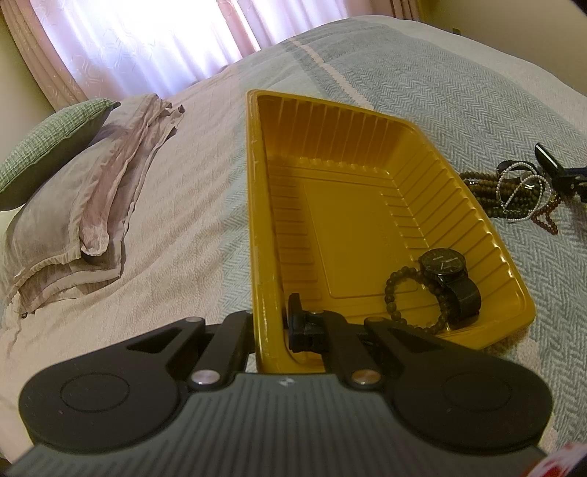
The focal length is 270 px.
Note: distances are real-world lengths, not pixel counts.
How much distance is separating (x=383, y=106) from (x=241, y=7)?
1.489 meters

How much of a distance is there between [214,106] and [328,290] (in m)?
0.746

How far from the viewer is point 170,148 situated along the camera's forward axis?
25.41 inches

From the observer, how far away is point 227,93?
2.583 feet

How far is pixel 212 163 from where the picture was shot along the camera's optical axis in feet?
1.601

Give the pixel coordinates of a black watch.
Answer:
(449,283)

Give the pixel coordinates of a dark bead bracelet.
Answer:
(415, 297)

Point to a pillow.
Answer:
[55, 147]

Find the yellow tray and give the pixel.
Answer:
(257, 206)

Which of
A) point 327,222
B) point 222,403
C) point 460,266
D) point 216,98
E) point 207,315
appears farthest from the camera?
point 216,98

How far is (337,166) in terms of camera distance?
0.292m

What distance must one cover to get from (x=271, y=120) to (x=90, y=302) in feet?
1.364

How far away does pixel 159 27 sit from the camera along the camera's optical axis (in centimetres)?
121.6

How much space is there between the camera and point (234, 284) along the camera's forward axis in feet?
0.945

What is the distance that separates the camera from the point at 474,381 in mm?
51

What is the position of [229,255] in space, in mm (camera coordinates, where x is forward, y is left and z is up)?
(317, 71, -20)

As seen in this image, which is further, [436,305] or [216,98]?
[216,98]

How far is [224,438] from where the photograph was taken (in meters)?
0.042

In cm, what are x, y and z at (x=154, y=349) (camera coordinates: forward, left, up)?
(7.3, 4.2, -3.5)

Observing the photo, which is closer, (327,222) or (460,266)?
(460,266)

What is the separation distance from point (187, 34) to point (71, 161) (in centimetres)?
144.7
